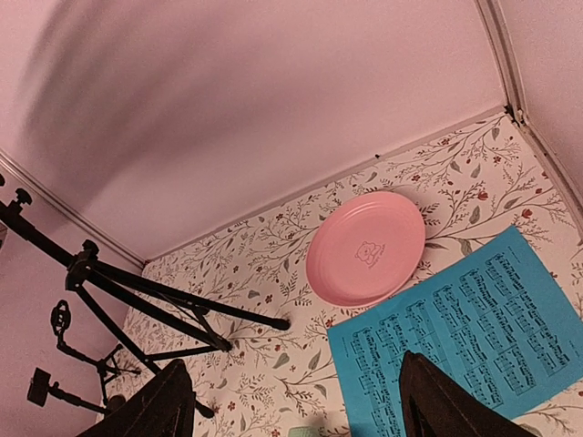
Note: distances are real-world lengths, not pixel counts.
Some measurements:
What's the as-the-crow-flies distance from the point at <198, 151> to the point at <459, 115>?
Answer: 0.537 meters
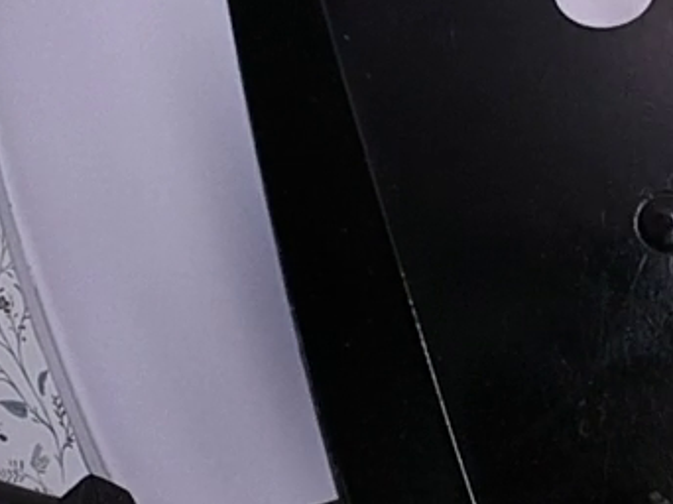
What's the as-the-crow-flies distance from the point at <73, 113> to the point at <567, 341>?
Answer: 0.584 meters
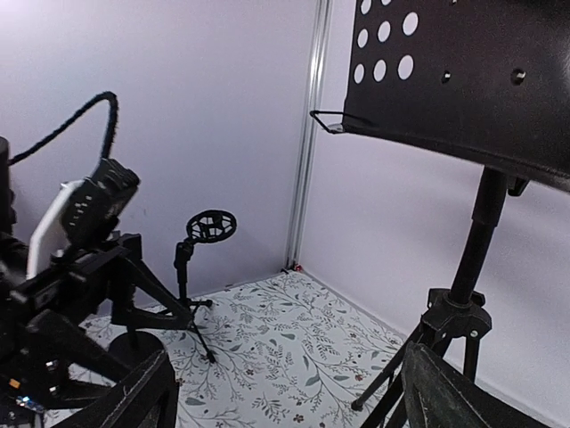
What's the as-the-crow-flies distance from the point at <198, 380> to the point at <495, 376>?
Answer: 0.585 meters
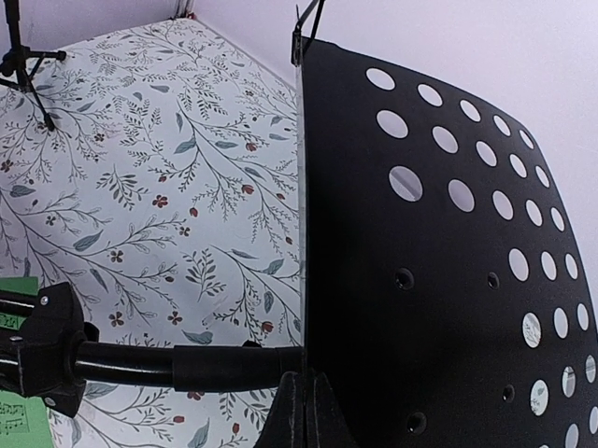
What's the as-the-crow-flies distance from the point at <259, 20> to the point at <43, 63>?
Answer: 0.401 meters
